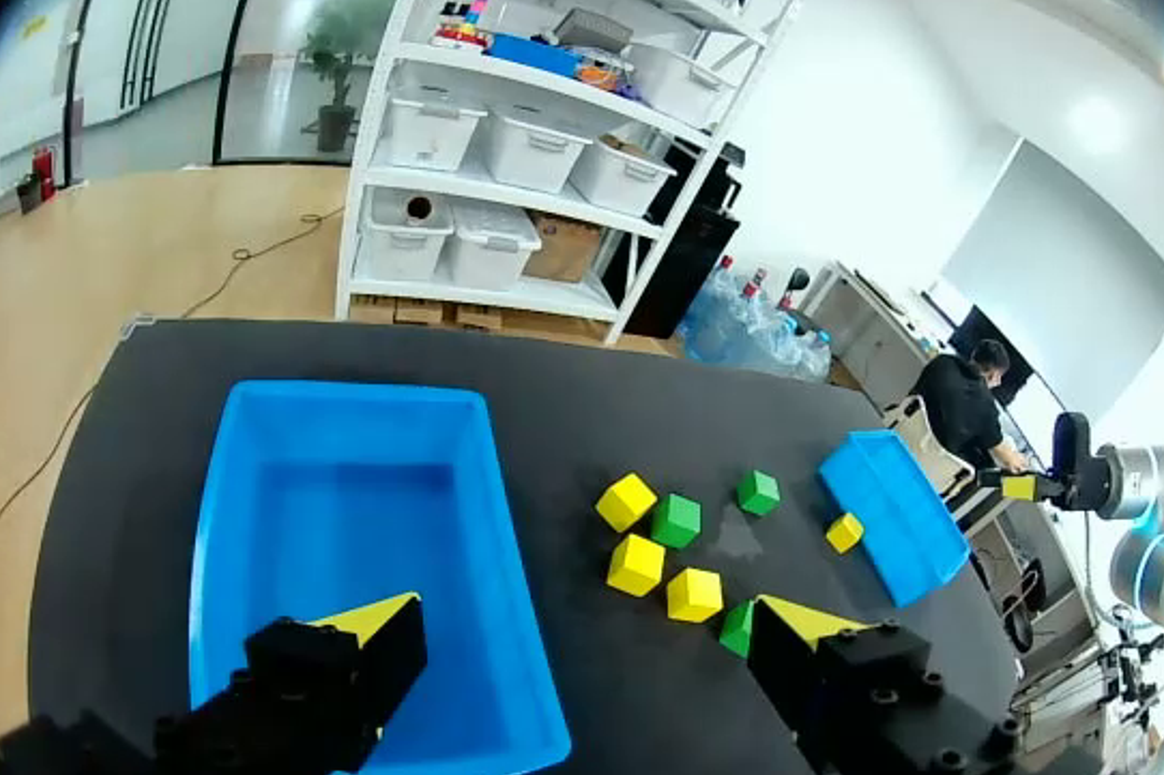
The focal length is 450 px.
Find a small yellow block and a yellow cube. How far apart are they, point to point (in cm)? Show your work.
Small yellow block: pixel (696, 589), depth ≈ 30.9 cm
Yellow cube: pixel (638, 561), depth ≈ 30.7 cm
Difference in the image plane ≈ 5.0 cm
Depth difference = 30.9 - 30.7 = 0.2 cm
Distance = sqrt(difference in the image plane^2 + depth difference^2) = sqrt(5.0^2 + 0.2^2) = 5.0 cm
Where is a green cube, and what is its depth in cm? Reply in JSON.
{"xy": [677, 522], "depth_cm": 34.6}
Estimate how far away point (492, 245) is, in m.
1.397
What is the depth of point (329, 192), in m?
1.876
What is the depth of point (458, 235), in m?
1.339
